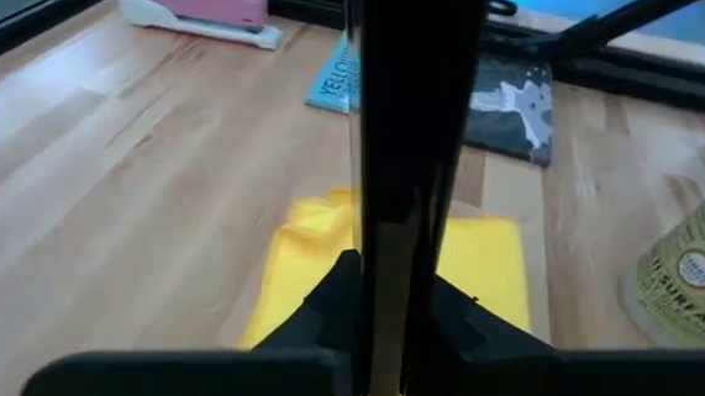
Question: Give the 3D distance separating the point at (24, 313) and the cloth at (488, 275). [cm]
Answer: 26.2 cm.

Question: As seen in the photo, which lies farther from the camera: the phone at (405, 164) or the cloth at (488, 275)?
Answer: The cloth.

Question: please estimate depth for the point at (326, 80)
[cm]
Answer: 38.7 cm.

